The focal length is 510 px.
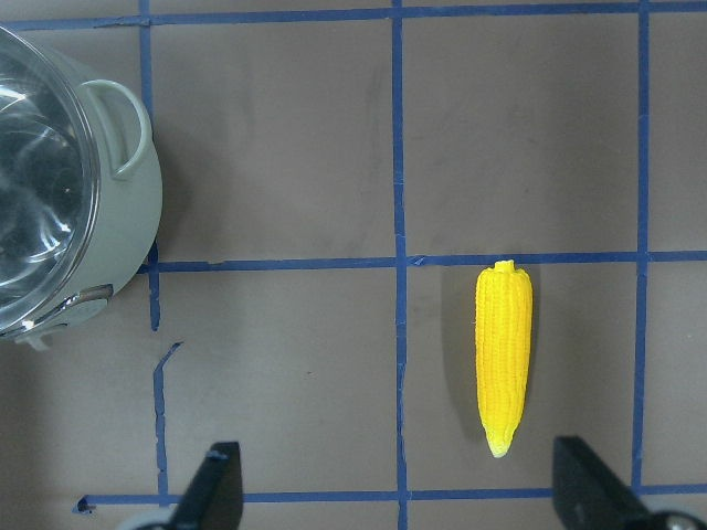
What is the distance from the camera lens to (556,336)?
0.505 m

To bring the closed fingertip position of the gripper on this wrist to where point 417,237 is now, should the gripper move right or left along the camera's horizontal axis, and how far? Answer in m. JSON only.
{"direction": "right", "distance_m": 0.048}

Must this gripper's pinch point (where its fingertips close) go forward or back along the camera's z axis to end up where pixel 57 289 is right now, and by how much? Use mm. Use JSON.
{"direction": "forward", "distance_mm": 209}

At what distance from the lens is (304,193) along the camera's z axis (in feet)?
1.630

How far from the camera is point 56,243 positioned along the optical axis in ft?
1.488

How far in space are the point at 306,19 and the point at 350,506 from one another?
0.481 meters

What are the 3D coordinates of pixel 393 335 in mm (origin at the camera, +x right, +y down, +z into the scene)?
(38, 68, 506)

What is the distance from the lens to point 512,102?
48.8 centimetres

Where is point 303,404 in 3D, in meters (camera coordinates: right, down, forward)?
(-0.052, 0.138, 0.512)

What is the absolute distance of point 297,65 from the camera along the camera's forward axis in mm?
488

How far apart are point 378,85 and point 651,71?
0.851 feet

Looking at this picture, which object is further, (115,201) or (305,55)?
(305,55)

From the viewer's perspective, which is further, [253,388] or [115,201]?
[253,388]

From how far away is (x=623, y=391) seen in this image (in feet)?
1.668

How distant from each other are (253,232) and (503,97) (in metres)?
0.272

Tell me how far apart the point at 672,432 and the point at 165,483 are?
1.684ft

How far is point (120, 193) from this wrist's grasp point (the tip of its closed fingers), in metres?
0.319

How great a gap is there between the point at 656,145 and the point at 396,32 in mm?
271

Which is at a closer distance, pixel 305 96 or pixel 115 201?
pixel 115 201

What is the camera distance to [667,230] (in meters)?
0.496

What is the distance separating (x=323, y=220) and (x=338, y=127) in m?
0.090

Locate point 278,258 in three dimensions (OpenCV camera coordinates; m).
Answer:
(-0.074, -0.008, 0.502)

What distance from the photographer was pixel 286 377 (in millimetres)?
510

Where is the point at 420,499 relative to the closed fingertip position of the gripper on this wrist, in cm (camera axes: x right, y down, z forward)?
(5.4, 17.8, 35.8)

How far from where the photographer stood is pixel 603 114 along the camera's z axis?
488 mm
